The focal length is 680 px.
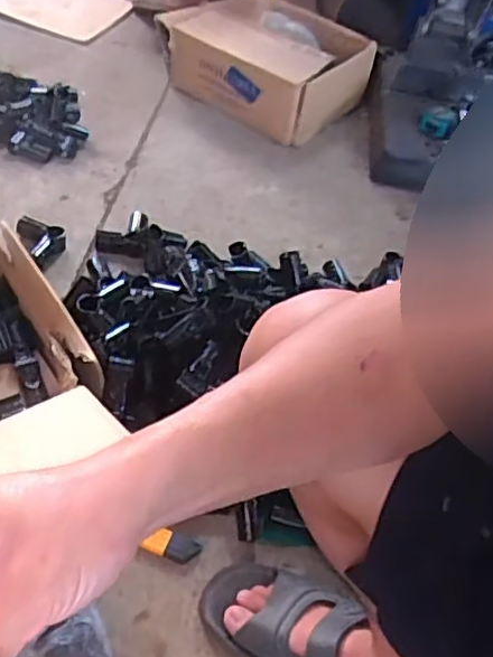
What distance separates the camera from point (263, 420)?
34.4cm

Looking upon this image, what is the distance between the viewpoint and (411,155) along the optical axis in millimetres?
1335

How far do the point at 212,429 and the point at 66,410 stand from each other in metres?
0.44

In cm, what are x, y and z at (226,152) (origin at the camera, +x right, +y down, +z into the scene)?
(-4.2, -34.3, 134.9)

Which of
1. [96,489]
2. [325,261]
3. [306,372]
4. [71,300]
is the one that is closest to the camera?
[96,489]

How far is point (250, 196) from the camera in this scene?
1277mm

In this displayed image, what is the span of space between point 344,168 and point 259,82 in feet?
0.78

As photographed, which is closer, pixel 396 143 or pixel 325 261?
pixel 325 261

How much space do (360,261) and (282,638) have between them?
0.66m

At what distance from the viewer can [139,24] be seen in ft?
5.31

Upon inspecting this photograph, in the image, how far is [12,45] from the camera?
153.8 cm

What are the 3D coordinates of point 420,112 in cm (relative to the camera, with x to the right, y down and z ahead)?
(34.3, -43.0, 141.5)

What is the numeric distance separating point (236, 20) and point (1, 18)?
0.58 meters

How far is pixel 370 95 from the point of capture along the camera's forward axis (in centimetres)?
147.0

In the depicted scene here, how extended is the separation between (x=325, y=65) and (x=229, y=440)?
1179mm

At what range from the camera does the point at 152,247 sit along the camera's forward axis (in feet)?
3.50

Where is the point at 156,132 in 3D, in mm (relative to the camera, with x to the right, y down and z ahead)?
(-184, -391, 1366)

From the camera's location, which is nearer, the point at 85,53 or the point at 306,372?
the point at 306,372

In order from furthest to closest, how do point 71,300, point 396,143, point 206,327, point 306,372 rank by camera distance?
point 396,143
point 71,300
point 206,327
point 306,372

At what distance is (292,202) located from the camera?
49.84 inches

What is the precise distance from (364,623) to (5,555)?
537 mm

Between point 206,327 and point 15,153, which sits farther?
point 15,153

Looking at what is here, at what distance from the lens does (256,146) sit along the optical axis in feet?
4.49
